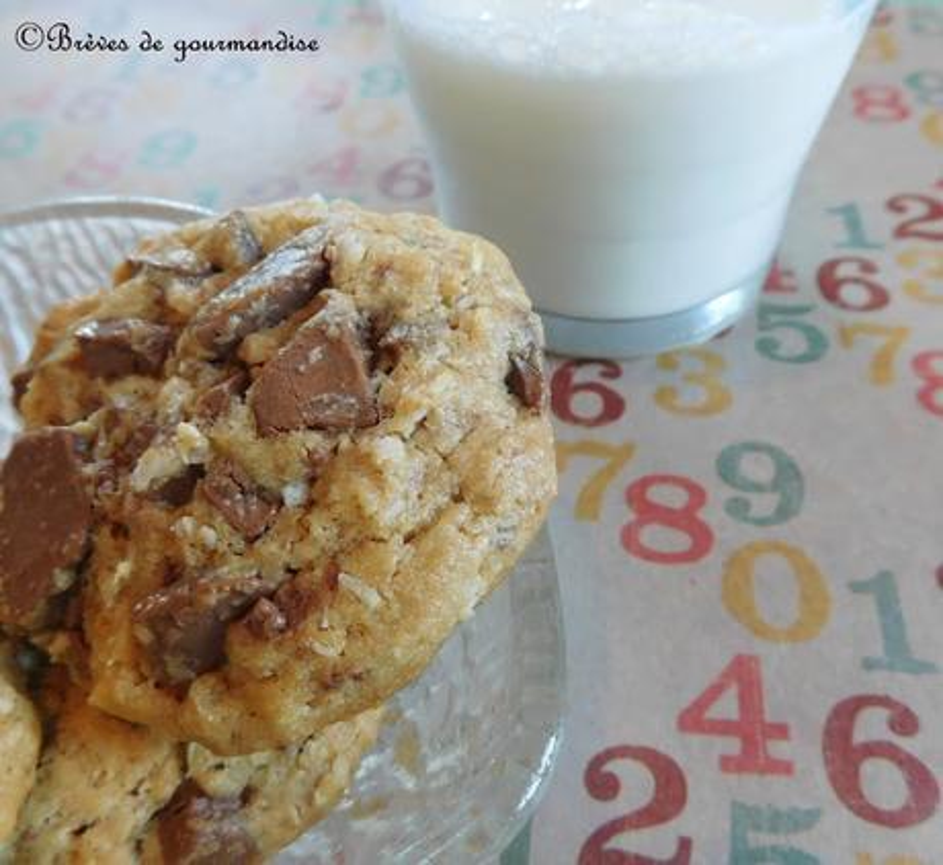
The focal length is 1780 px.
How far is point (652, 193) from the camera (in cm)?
30.1
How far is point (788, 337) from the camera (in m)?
0.333
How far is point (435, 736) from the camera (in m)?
0.254
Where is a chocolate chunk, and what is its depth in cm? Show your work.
Position in the image: (263, 294)
Endpoints: (197, 343), (324, 238)
Size in pixels = √((324 - 197)² + (343 - 238)²) = 165 px
Real size ≈ 2.3 cm
Depth = focal length × real size / size in pixels = 1780 × 2.3 / 165 = 24.8 cm
